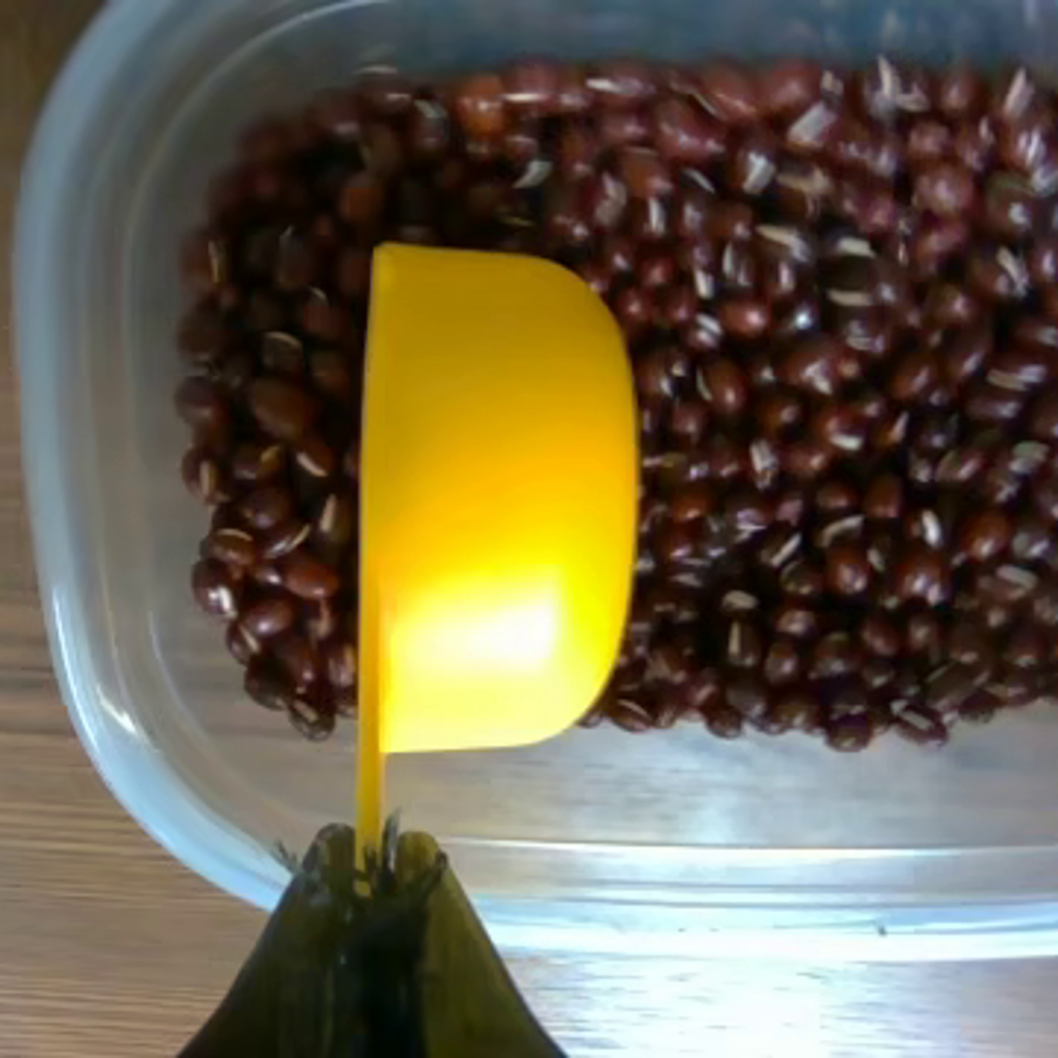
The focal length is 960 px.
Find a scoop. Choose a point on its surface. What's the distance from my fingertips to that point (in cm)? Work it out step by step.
Where the fingertips would meet: at (386, 877), depth ≈ 9.5 cm
Scoop: at (498, 471), depth ≈ 10.7 cm
Ahead = object depth − fingertip depth = 10.7 − 9.5 = 1.2 cm
Right of the fingertips ≈ 1.2 cm
Down from the fingertips ≈ -4.1 cm
Total distance = √(ahead² + right² + down²) = √(1.2² + 1.2² + (-4.1)²) = 4.4 cm
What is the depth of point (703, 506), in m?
0.132
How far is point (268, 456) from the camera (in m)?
0.127
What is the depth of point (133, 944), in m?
0.209
